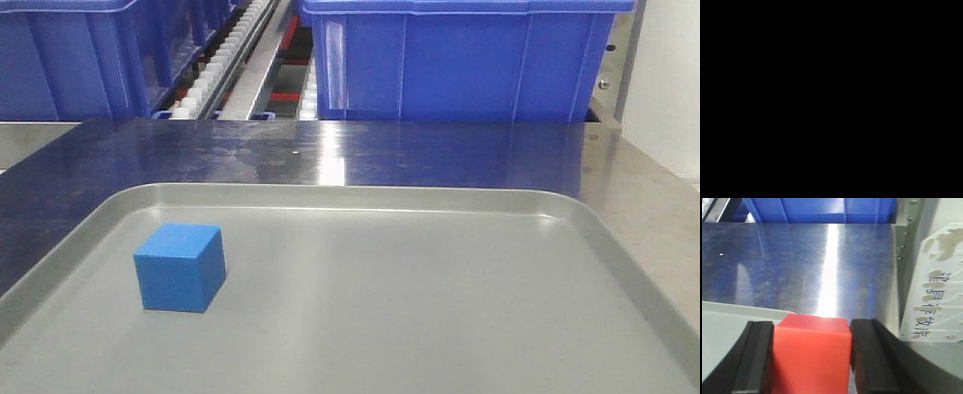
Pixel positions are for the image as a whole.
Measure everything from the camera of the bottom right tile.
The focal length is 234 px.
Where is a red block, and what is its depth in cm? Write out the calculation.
Location: (811, 353)
Opposite edges: (772, 353), (850, 358)
Apparent size = sqrt((850 - 772)**2 + (358 - 353)**2) = 78 px
Real size ~ 3.2 cm
Distance = focal length * real size / apparent size = 234 * 3.2 / 78 = 9.6 cm
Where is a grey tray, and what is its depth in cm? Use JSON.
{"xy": [703, 318], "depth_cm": 39.6}
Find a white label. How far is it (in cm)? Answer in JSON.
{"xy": [939, 285], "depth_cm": 83.6}
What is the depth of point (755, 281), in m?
0.428
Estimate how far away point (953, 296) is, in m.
0.867
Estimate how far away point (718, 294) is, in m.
0.419
